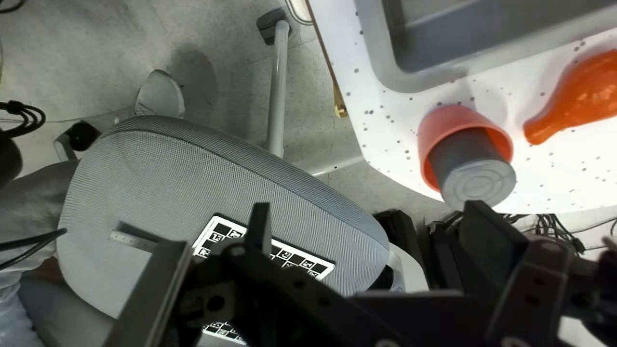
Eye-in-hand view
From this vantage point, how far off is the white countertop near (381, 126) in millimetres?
267mm
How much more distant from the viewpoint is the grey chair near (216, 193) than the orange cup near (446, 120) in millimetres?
210mm
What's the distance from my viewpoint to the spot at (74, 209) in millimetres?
496mm
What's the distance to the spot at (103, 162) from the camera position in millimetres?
438mm
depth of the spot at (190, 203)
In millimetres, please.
457mm
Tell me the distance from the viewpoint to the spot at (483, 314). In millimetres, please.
88mm
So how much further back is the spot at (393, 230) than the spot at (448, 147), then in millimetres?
820mm
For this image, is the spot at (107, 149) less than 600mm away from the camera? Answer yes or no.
yes
